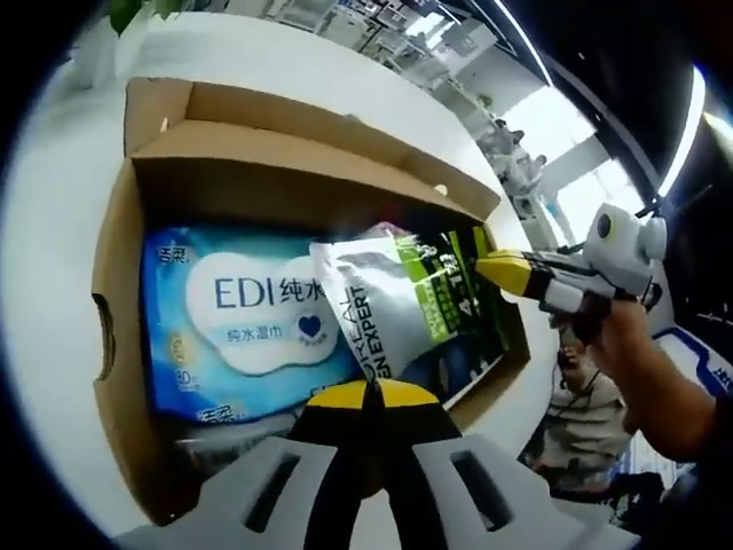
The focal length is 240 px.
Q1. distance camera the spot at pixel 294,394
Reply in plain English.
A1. The camera is separated from the spot at pixel 294,394 by 125 mm.

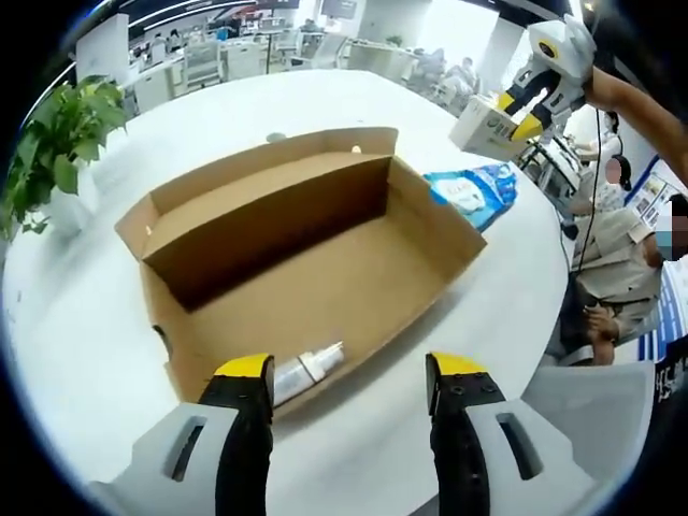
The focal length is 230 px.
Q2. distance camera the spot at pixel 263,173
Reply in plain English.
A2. The camera is separated from the spot at pixel 263,173 by 301 mm.

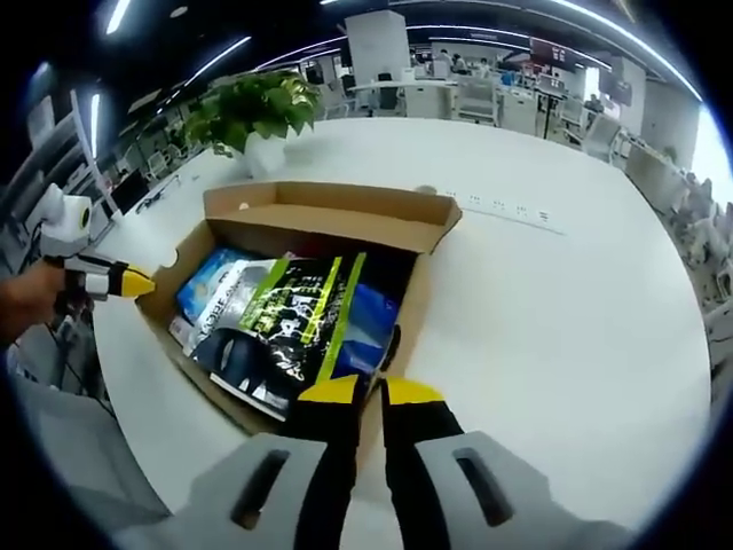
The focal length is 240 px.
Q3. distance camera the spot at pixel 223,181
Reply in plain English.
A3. The camera is separated from the spot at pixel 223,181 by 630 mm.

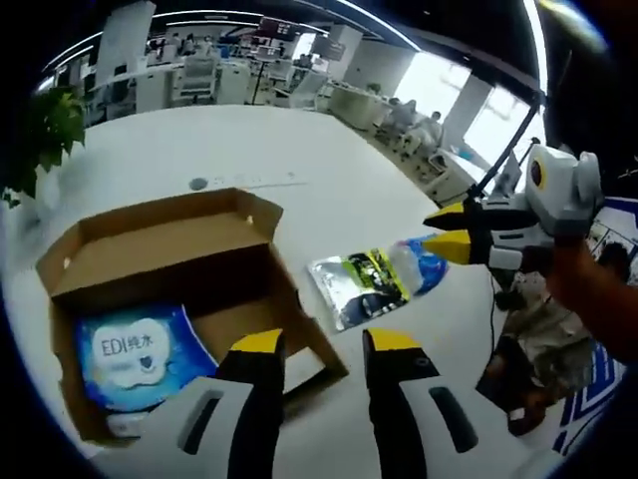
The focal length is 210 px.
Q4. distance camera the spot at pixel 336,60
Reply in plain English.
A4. The camera is separated from the spot at pixel 336,60 by 2612 mm.

